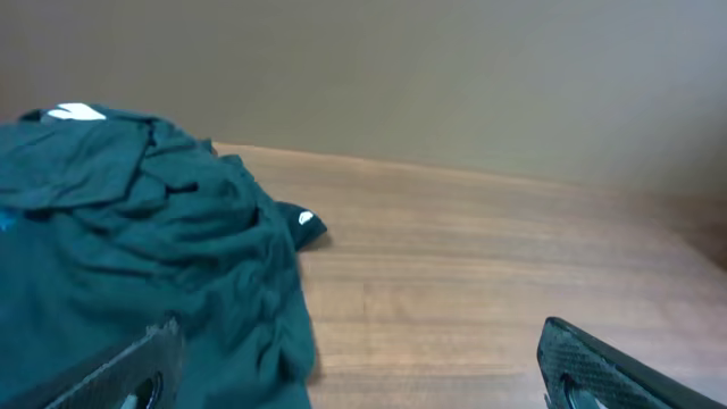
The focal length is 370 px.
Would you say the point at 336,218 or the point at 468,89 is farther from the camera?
the point at 468,89

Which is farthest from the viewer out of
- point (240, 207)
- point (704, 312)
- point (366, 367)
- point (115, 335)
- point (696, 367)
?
point (704, 312)

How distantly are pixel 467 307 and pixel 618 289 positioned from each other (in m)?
0.222

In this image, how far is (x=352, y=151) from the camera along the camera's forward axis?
619 mm

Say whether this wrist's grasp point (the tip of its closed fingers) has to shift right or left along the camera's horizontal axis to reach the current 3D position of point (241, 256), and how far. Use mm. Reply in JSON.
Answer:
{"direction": "left", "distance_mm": 104}

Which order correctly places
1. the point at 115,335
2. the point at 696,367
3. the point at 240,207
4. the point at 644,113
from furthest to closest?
the point at 644,113, the point at 696,367, the point at 240,207, the point at 115,335

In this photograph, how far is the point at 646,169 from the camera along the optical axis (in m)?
0.690

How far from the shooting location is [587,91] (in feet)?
1.912

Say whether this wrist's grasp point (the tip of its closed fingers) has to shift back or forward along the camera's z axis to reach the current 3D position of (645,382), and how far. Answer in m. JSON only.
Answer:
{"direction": "back", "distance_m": 0.033}

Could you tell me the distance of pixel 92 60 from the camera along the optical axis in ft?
1.639

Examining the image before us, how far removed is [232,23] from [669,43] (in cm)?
63.3

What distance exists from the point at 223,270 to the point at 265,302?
4.4cm

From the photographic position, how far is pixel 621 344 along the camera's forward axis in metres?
0.387

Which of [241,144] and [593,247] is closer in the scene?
[593,247]

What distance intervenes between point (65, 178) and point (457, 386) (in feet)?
1.263

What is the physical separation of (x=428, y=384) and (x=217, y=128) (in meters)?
0.473

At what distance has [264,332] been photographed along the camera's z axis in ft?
0.973

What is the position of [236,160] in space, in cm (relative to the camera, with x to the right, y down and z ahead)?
(-16.2, -5.7, 46.9)

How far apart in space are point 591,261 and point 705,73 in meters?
0.377

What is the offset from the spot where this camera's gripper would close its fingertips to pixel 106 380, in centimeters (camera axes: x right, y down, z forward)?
(-4.7, -0.1, -2.8)

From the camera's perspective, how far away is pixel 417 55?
529 millimetres

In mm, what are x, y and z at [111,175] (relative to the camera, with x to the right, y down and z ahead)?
(-227, -27, 330)

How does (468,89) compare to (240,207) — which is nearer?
(240,207)

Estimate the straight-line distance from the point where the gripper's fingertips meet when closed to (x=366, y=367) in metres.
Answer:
0.245

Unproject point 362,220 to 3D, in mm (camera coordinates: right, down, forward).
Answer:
(-1, 20, 481)

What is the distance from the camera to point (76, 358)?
0.251m

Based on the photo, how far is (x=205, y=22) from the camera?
482 millimetres
